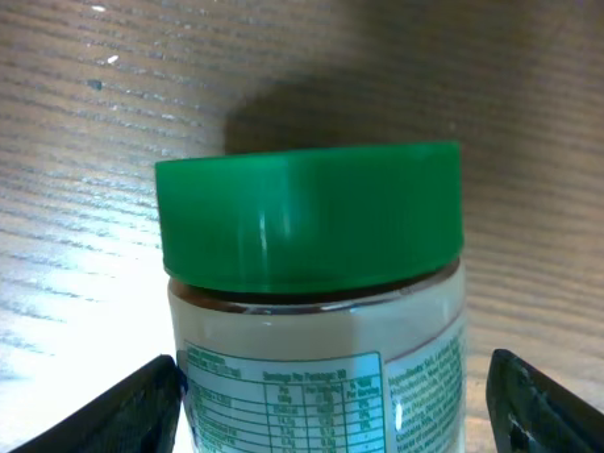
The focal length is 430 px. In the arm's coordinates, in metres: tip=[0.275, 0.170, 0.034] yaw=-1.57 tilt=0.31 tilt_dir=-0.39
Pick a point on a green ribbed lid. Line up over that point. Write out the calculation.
Green ribbed lid: at (308, 221)
Spot straight below the gripper: (325, 392)
Gap right in the image: about -0.005 m
Gap up in the image: about 0.041 m
Image right, in the arm's axes = (cos(yaw), sin(yaw)) = (cos(-1.57), sin(-1.57)) = (0.001, -1.000)
Image up, in the arm's axes = (-sin(yaw), cos(yaw)) = (1.000, 0.001)
Move = gap right * image right + gap up * image up = -0.005 * (0.001, -1.000) + 0.041 * (1.000, 0.001) = (0.041, 0.005) m
Target = tip + move = (0.275, 0.170) + (0.041, 0.005) = (0.316, 0.175) m
Length of the move = sqrt(0.041^2 + 0.005^2) = 0.041 m
Lined up before the move (within 0.02 m)? 0.041 >= 0.02, so no
